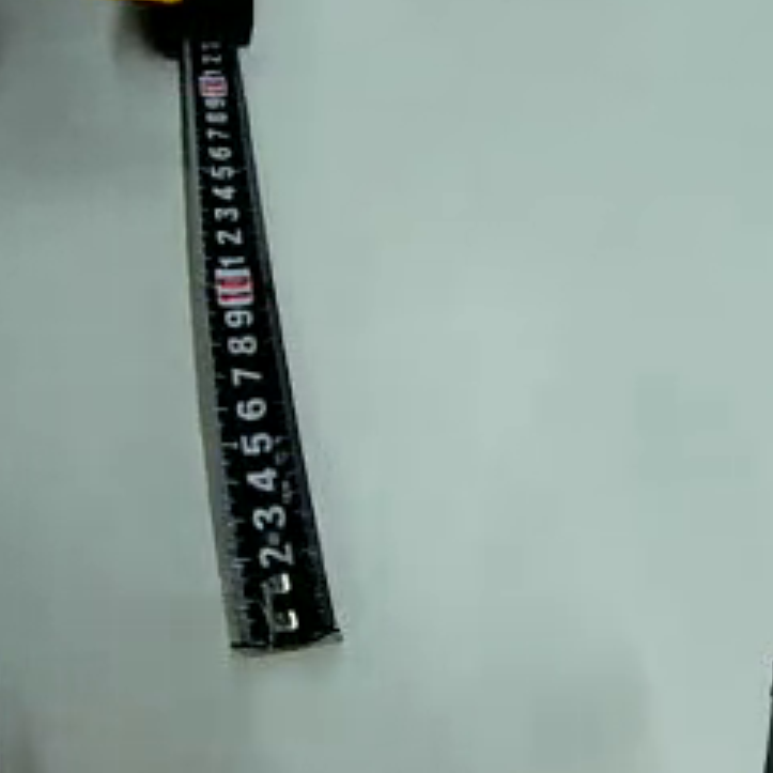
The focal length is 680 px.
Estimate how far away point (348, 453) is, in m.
0.179
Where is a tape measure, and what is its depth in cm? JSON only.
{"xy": [271, 569], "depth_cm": 15.2}
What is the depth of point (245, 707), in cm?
14.6
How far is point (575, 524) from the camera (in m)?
0.169
